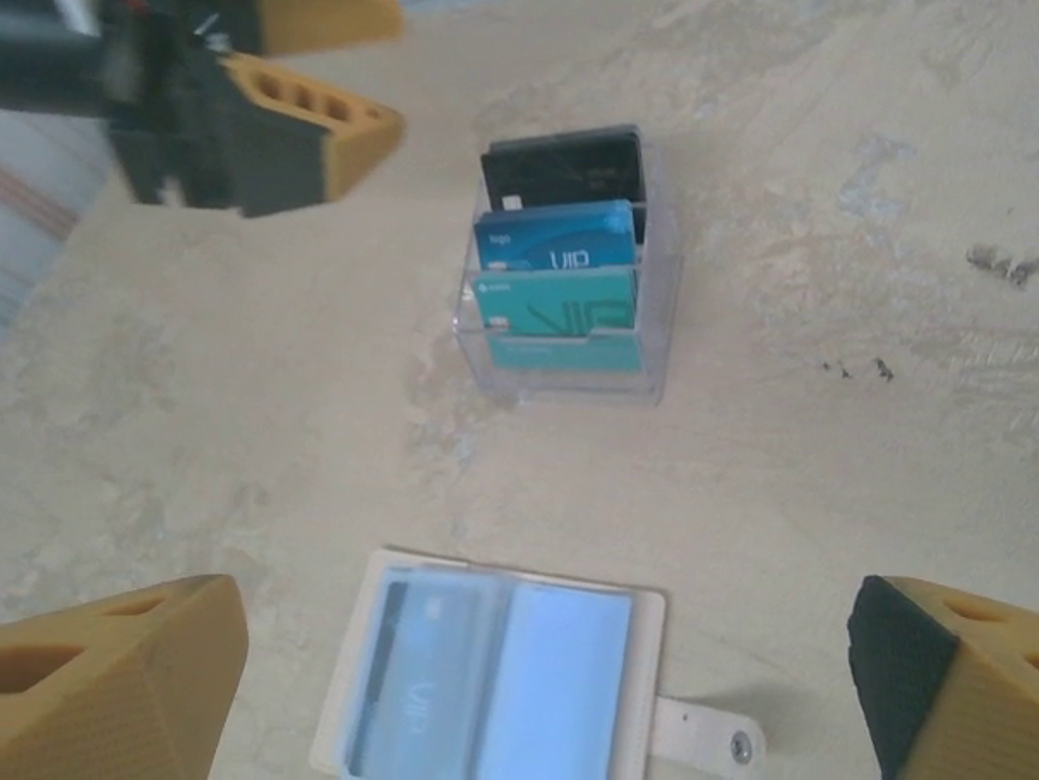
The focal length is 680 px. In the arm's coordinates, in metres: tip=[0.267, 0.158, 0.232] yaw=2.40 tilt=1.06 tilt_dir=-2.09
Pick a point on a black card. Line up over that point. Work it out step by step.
Black card: pixel (563, 167)
Going straight down, the gripper lands at: (744, 711)
Gap right in the picture ≈ -0.051 m
Gap up in the picture ≈ 0.253 m
Picture right, in the arm's axes = (cos(yaw), sin(yaw)) = (cos(2.40), sin(2.40)) = (-0.737, 0.675)
Picture up, in the arm's axes = (-sin(yaw), cos(yaw)) = (-0.675, -0.737)
Move = gap right × picture right + gap up × picture up = -0.051 × (-0.737, 0.675) + 0.253 × (-0.675, -0.737) = (-0.133, -0.221) m
New position = tip + move = (0.267, 0.158) + (-0.133, -0.221) = (0.134, -0.063) m
Length of the move = √((-0.133)² + (-0.221)²) = 0.258 m
Lined up before the move (within 0.02 m)? 0.258 ≥ 0.02, so no
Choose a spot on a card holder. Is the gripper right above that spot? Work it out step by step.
Card holder: pixel (566, 678)
Going straight down, the gripper lands at: (744, 711)
Gap right in the picture ≈ -0.076 m
Gap up in the picture ≈ 0.015 m
Picture right, in the arm's axes = (cos(yaw), sin(yaw)) = (cos(2.40), sin(2.40)) = (-0.737, 0.675)
Picture up, in the arm's axes = (-sin(yaw), cos(yaw)) = (-0.675, -0.737)
Move = gap right × picture right + gap up × picture up = -0.076 × (-0.737, 0.675) + 0.015 × (-0.675, -0.737) = (0.046, -0.062) m
New position = tip + move = (0.267, 0.158) + (0.046, -0.062) = (0.313, 0.096) m
Length of the move = √(0.046² + (-0.062)²) = 0.077 m
Lined up (within 0.02 m)? 0.077 ≥ 0.02, so no
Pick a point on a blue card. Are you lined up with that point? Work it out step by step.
Blue card: pixel (554, 232)
Going straight down, the gripper lands at: (744, 711)
Gap right in the picture ≈ -0.060 m
Gap up in the picture ≈ 0.221 m
Picture right, in the arm's axes = (cos(yaw), sin(yaw)) = (cos(2.40), sin(2.40)) = (-0.737, 0.675)
Picture up, in the arm's axes = (-sin(yaw), cos(yaw)) = (-0.675, -0.737)
Move = gap right × picture right + gap up × picture up = -0.060 × (-0.737, 0.675) + 0.221 × (-0.675, -0.737) = (-0.105, -0.203) m
New position = tip + move = (0.267, 0.158) + (-0.105, -0.203) = (0.162, -0.045) m
Length of the move = √((-0.105)² + (-0.203)²) = 0.229 m
Lined up (within 0.02 m)? 0.229 ≥ 0.02, so no
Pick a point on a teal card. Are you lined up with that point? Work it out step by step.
Teal card: pixel (552, 295)
Going straight down, the gripper lands at: (744, 711)
Gap right in the picture ≈ -0.066 m
Gap up in the picture ≈ 0.189 m
Picture right, in the arm's axes = (cos(yaw), sin(yaw)) = (cos(2.40), sin(2.40)) = (-0.737, 0.675)
Picture up, in the arm's axes = (-sin(yaw), cos(yaw)) = (-0.675, -0.737)
Move = gap right × picture right + gap up × picture up = -0.066 × (-0.737, 0.675) + 0.189 × (-0.675, -0.737) = (-0.079, -0.184) m
New position = tip + move = (0.267, 0.158) + (-0.079, -0.184) = (0.188, -0.026) m
Length of the move = √((-0.079)² + (-0.184)²) = 0.200 m
Lined up (within 0.02 m)? 0.200 ≥ 0.02, so no
